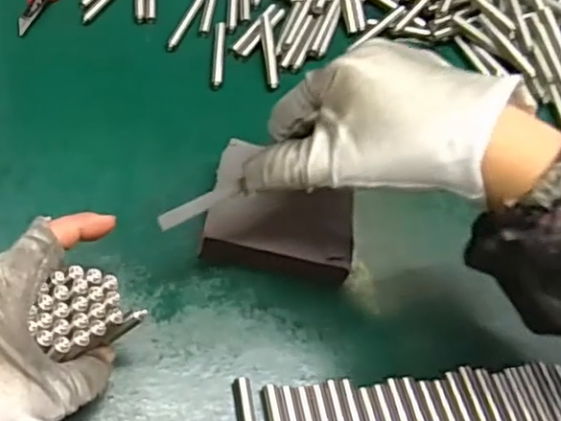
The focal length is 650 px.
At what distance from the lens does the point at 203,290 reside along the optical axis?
370 millimetres

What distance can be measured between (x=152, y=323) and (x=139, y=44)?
20.8cm

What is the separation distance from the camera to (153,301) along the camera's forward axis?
0.36 m

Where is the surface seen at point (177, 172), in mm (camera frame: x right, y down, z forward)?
(-64, -24, 399)

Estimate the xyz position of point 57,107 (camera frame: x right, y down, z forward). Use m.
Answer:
(-0.146, -0.067, 0.405)

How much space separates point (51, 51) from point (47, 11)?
3.8 centimetres

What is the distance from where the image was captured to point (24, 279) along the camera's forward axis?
0.28 m

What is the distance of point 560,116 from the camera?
49.8cm

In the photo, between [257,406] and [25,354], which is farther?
[257,406]

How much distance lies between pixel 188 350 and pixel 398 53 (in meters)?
0.18

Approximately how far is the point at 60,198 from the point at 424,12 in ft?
1.00

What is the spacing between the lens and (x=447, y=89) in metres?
0.29

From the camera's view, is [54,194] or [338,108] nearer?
[338,108]

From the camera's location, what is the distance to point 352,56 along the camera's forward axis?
30.3cm

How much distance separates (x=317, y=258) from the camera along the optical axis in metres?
0.37

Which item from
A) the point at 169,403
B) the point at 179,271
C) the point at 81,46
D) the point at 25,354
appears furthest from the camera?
the point at 81,46

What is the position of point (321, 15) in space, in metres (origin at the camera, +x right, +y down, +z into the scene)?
(0.028, -0.144, 0.491)

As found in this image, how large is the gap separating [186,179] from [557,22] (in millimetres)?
296

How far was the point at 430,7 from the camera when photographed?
1.688 feet

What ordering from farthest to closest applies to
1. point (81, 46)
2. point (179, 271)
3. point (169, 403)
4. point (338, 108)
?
point (81, 46) → point (179, 271) → point (169, 403) → point (338, 108)

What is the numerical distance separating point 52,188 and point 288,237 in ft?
0.47

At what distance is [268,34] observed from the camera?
1.535 feet

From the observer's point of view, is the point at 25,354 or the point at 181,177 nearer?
the point at 25,354
